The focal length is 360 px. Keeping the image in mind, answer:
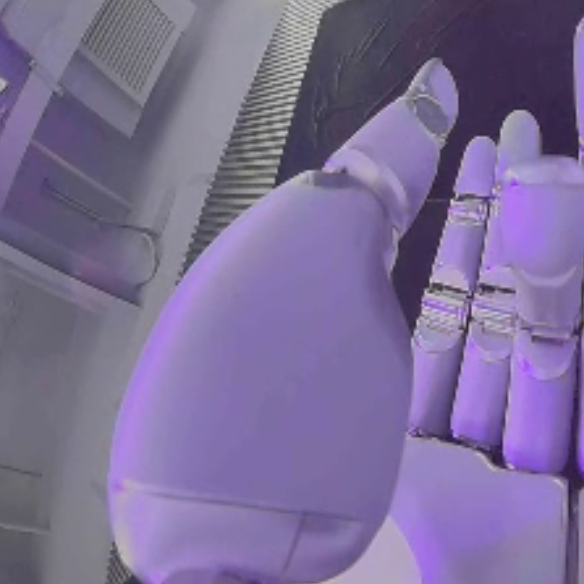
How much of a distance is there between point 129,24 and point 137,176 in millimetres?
724

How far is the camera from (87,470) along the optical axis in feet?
5.790

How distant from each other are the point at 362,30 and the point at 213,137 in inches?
40.65

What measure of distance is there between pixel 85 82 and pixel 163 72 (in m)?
0.486

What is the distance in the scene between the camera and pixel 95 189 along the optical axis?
1874mm

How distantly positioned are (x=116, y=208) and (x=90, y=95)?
1.729ft

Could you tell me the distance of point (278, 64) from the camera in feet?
4.739

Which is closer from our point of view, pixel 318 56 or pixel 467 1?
pixel 467 1

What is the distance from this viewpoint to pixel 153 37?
6.360ft

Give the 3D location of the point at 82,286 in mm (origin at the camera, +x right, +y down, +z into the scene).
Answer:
(-1095, 7, 1755)

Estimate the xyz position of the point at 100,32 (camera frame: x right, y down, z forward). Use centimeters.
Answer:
(-114.5, -109.7, 170.5)

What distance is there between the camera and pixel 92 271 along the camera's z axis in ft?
6.082

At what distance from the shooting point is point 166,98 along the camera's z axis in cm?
202.6

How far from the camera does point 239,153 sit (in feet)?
4.850

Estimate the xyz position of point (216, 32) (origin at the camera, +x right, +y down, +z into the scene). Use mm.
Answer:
(-563, -1335, 2119)

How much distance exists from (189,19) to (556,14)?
218.2 centimetres

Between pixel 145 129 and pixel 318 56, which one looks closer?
pixel 318 56

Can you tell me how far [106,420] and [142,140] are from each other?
49.80 inches

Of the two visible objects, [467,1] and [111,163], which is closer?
[467,1]

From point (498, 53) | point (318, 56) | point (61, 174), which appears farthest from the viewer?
point (61, 174)

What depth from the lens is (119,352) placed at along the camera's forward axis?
73.24 inches

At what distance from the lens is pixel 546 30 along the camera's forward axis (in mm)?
627

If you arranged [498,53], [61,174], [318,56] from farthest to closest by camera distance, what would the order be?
[61,174] > [318,56] > [498,53]
